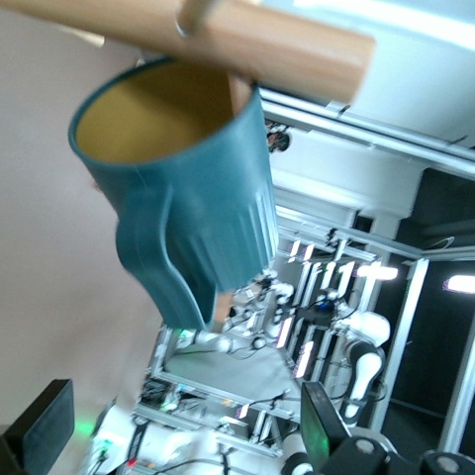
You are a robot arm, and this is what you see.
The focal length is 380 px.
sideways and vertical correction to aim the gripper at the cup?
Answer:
You point straight at the cup after moving 0.1 inches left and 3.6 inches up.
